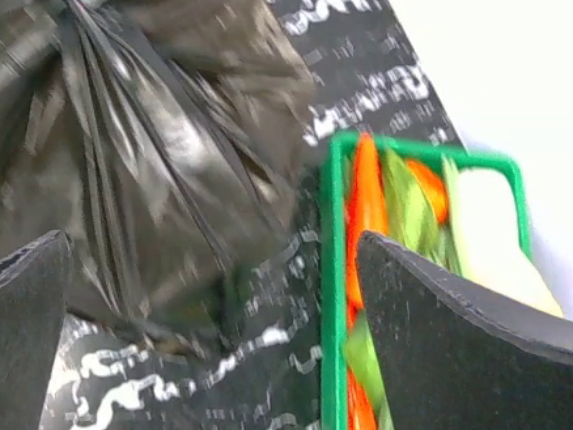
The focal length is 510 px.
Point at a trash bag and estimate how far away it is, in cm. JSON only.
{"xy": [88, 75], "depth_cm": 25.4}
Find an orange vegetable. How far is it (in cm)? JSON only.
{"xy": [433, 187], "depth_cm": 55.5}
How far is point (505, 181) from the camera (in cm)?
58.7
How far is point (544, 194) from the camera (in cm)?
59.1
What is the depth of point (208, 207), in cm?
25.5
